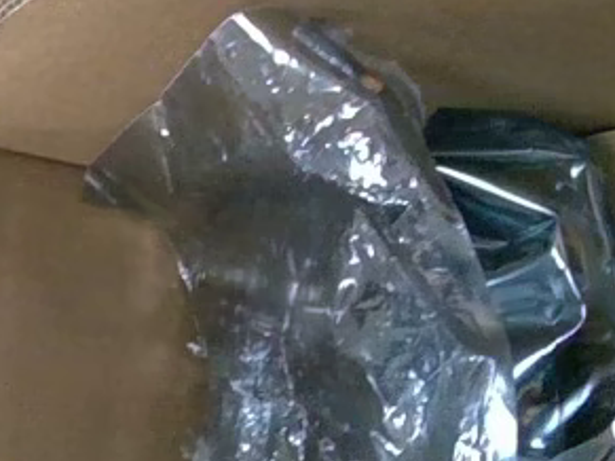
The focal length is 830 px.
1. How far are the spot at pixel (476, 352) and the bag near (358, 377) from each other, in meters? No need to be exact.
0.03m.
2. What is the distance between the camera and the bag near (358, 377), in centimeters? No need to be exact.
18cm.
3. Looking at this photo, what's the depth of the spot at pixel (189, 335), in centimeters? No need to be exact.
29cm.
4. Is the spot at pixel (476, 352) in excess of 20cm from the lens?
Nope.
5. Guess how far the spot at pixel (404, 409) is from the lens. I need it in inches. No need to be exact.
7in.
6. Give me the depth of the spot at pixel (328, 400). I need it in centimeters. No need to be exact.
19cm.
